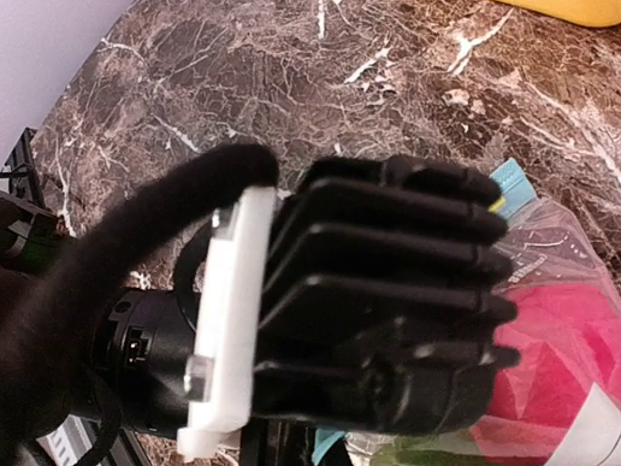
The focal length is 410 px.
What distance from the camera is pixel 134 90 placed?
0.399 metres

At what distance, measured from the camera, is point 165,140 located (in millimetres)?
344

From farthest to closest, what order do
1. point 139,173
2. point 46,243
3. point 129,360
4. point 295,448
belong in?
point 139,173, point 46,243, point 129,360, point 295,448

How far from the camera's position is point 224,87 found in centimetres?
32.8

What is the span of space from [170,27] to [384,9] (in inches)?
10.22

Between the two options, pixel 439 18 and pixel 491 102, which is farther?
pixel 439 18

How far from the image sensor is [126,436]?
0.905 feet

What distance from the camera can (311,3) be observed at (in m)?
0.313

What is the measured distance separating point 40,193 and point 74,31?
24.7 cm

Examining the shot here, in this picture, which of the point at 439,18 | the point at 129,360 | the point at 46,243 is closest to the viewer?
the point at 129,360

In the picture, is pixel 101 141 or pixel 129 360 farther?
pixel 101 141

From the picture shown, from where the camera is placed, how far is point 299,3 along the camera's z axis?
1.049 feet

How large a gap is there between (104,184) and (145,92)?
10.5 cm

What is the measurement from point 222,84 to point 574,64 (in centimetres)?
27.0

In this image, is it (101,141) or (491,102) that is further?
(101,141)

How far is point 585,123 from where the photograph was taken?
0.191 meters

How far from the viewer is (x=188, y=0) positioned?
409 mm

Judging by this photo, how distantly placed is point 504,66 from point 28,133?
652mm

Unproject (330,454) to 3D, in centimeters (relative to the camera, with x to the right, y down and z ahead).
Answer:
(0.4, 4.6, 7.7)

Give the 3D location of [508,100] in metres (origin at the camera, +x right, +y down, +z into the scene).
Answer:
(0.117, -0.078, 0.216)

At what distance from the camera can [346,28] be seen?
287 millimetres

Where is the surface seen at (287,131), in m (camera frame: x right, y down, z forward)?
(-0.016, -0.071, 0.283)

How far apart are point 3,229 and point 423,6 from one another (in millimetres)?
294
